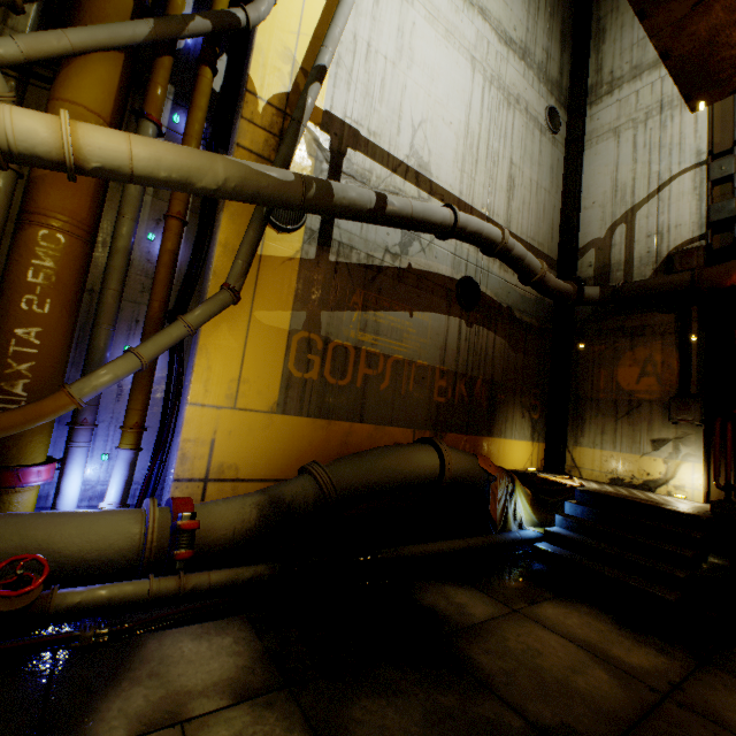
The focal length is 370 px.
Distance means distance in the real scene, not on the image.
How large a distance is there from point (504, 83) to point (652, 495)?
10794 millimetres

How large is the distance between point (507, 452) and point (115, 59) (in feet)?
33.7

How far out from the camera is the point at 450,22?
8641 mm

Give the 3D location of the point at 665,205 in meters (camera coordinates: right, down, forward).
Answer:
(7.47, -4.09, 9.25)

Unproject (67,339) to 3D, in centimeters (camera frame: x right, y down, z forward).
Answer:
(-361, -34, 442)

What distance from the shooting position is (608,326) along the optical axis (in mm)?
9828

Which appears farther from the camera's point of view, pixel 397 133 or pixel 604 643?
pixel 397 133

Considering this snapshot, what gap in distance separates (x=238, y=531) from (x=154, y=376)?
2446mm

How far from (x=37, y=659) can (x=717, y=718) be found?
5.50m

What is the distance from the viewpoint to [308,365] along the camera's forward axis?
6301mm

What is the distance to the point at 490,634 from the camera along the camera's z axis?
392cm

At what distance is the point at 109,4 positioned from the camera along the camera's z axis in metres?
4.59

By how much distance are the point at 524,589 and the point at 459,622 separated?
1.65m

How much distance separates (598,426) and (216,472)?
925 cm

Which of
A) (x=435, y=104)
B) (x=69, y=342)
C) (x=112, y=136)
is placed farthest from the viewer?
(x=435, y=104)

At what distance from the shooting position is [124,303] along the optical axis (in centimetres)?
519

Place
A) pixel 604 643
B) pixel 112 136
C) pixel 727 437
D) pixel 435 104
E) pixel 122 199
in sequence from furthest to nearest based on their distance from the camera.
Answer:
pixel 435 104 > pixel 727 437 > pixel 122 199 > pixel 604 643 > pixel 112 136

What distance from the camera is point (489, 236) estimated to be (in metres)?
7.34

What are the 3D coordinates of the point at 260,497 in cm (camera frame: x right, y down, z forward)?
(-137, 165, 470)

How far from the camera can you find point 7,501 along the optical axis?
3.96 meters

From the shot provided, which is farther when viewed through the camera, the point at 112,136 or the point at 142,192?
the point at 142,192

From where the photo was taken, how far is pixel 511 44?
1005 centimetres
